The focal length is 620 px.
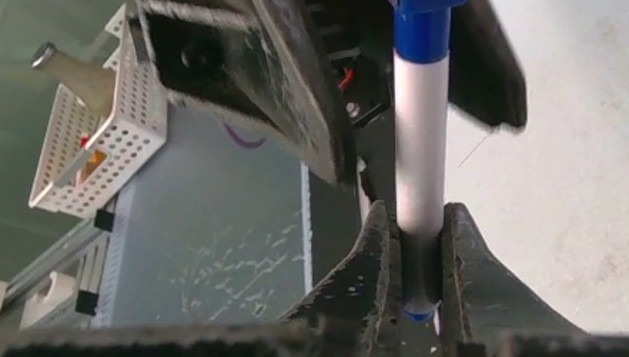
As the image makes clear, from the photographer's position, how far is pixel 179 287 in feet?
2.336

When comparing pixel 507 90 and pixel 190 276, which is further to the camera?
pixel 190 276

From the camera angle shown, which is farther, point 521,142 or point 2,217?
point 2,217

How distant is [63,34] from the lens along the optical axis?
1598mm

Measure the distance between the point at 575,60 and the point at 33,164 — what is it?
1.602 metres

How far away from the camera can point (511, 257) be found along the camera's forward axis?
401 millimetres

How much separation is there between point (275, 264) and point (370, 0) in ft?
1.435

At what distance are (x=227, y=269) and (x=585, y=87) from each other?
0.402m

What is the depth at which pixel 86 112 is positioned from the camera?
1086 mm

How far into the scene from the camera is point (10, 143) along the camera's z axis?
5.567 feet

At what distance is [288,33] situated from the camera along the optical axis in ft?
0.397

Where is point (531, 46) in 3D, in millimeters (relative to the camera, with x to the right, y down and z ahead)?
(170, -104, 458)

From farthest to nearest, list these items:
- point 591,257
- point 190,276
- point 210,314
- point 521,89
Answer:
point 190,276
point 210,314
point 591,257
point 521,89

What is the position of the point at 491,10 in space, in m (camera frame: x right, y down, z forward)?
(0.039, -0.037, 0.129)

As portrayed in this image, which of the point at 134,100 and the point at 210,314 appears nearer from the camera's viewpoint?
the point at 210,314

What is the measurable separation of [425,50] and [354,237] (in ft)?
1.442

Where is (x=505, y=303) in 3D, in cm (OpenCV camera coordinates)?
(2.6, 1.7, 8.2)

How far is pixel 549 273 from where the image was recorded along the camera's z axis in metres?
0.375

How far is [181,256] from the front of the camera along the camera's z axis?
2.425 feet

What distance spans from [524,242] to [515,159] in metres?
0.065

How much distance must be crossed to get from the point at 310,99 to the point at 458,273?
0.049m

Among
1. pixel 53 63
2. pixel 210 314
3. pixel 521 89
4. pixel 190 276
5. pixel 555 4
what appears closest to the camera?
pixel 521 89

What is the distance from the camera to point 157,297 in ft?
2.430
